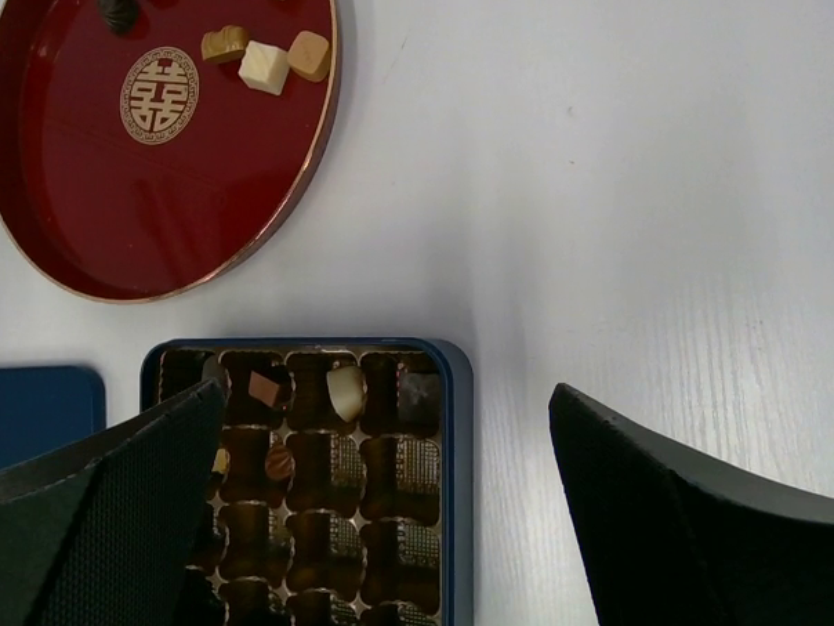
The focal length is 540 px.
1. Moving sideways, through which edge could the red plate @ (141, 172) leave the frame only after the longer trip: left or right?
right
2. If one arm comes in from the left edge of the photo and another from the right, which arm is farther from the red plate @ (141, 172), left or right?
right
